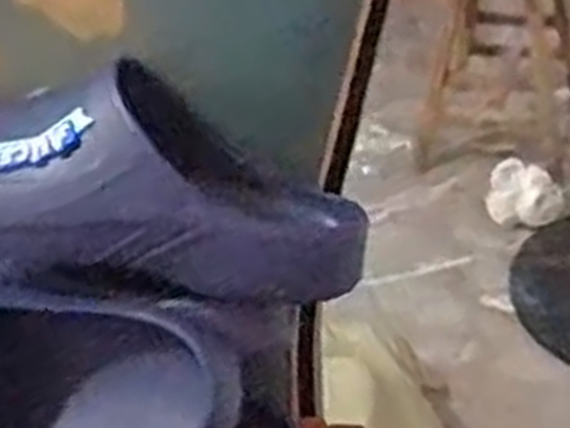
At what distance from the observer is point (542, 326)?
1600 mm

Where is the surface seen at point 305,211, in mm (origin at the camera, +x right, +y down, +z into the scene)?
(12, -1, 639)

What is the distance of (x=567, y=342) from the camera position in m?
1.579

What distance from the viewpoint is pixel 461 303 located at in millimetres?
1653

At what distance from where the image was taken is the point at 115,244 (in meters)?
0.591

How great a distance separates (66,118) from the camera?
1.921 ft

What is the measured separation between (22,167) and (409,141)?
144.8 cm

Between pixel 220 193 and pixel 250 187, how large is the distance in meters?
0.022

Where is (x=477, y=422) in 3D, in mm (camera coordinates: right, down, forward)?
(265, 287, 1474)

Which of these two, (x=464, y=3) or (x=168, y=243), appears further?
(x=464, y=3)

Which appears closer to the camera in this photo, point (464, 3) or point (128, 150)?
point (128, 150)

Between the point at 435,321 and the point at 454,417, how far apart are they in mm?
186

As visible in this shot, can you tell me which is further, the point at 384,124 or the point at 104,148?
the point at 384,124

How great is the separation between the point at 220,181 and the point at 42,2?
148 millimetres

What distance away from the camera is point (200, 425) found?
1.893 feet

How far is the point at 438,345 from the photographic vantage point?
1.583 metres

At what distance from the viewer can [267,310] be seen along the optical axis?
24.13 inches

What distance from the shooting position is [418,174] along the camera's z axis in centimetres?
198.8

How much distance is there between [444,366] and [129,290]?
3.356 feet

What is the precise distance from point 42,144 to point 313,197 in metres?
0.161

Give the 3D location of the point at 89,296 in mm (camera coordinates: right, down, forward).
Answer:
(-105, 44, 587)
